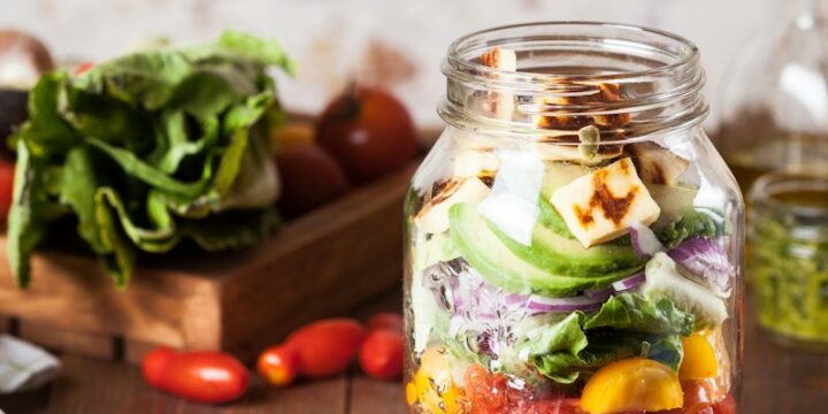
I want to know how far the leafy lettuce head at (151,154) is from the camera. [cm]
80.6 centimetres
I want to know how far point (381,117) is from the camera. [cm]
96.9 centimetres
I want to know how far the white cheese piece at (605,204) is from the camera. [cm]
59.0 centimetres
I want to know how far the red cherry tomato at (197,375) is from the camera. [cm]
77.0 centimetres
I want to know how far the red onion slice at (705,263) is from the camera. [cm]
61.5 centimetres
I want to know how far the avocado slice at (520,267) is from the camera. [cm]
59.8 centimetres
